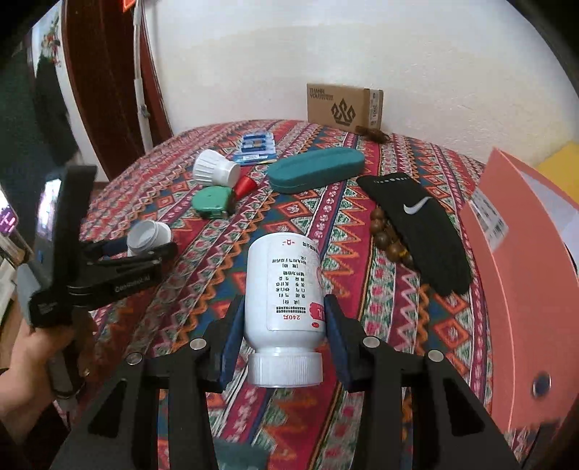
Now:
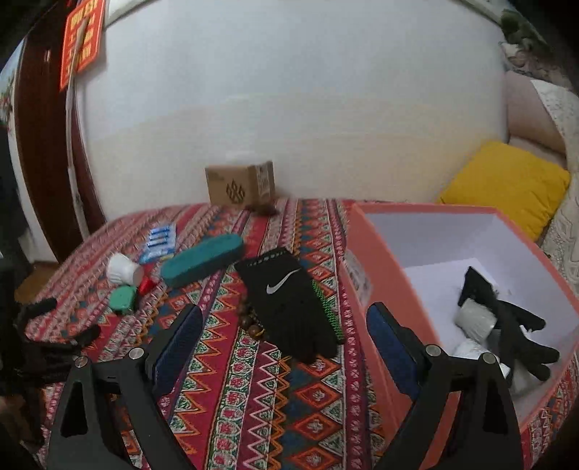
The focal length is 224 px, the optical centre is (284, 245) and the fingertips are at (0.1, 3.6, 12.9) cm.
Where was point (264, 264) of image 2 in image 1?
[393, 183]
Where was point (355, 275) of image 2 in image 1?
[483, 216]
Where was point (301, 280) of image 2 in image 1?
[436, 207]
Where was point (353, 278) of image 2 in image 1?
[481, 219]
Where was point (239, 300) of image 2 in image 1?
[369, 215]
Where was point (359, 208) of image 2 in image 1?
[499, 150]
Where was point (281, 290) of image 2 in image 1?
[421, 212]
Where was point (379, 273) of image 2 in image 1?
[520, 218]
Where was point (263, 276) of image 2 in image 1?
[395, 195]
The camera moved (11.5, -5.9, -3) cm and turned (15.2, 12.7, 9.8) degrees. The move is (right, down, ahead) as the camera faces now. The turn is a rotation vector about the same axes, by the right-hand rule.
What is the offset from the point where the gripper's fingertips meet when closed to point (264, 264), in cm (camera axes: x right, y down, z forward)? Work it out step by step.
In image 1: (393, 183)
Lens distortion: too large to triangulate
Depth by eye ≈ 37.4 cm
Right of the camera = (x - centre x) × depth / focal length = (264 - 284) × 37.4 / 224 = -3.3 cm
Down from the camera = (y - centre y) × depth / focal length = (264 - 245) × 37.4 / 224 = 3.2 cm
From the fingertips = (right, down, depth) - fingertips = (-3.3, 3.2, 37.4) - (0.1, 3.6, 12.9) = (-3.4, -0.4, 24.5) cm
Between the fingers? no
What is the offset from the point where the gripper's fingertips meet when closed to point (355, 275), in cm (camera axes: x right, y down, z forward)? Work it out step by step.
In image 1: (483, 216)
Lens distortion: too large to triangulate
Depth by eye ≈ 29.5 cm
Right of the camera ≈ 9.7 cm
Down from the camera ≈ 4.2 cm
From the fingertips = (right, down, depth) - fingertips = (9.7, 4.2, 29.5) - (0.1, 3.6, 12.9) = (9.6, 0.6, 16.6) cm
Between the fingers? no
